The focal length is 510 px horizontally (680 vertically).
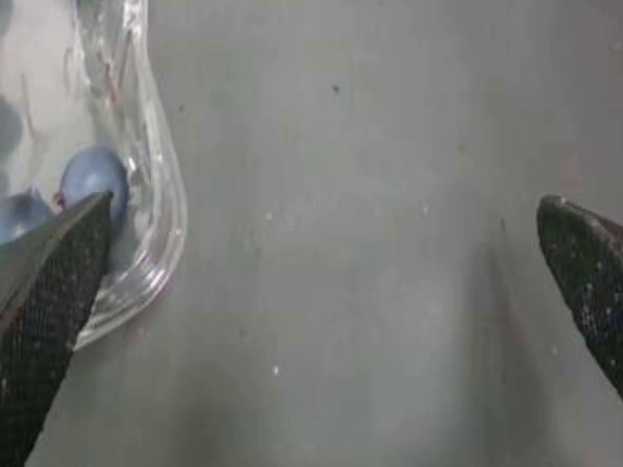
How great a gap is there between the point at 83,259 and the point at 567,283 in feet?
0.34

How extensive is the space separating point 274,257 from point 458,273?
5.0 centimetres

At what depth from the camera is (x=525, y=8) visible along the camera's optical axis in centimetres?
17.8

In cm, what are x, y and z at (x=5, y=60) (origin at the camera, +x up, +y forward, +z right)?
(4.9, 18.5, -11.6)

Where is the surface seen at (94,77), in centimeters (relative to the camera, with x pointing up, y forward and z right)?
(4.2, 17.7, -7.8)

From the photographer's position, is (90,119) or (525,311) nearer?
(525,311)

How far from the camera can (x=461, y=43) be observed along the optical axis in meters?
0.17

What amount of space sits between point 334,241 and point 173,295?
4.6cm

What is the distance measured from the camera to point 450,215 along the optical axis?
0.482ft

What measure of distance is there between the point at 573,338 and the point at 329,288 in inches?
2.40

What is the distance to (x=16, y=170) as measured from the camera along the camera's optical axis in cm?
16.4

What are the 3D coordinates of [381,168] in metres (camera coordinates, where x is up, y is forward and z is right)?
(0.015, 0.155, 0.021)

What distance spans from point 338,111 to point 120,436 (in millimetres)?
95

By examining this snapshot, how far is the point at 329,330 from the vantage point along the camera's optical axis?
135 millimetres

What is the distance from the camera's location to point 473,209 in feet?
0.48

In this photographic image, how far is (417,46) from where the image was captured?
0.17 m

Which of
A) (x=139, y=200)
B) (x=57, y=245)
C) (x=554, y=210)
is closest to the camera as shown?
(x=57, y=245)

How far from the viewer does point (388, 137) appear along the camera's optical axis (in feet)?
0.52

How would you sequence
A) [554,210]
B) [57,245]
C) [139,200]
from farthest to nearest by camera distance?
1. [139,200]
2. [554,210]
3. [57,245]

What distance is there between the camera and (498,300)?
137 mm

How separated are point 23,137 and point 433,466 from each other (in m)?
0.15

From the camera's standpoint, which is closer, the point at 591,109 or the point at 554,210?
the point at 554,210

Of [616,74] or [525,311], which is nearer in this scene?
[525,311]
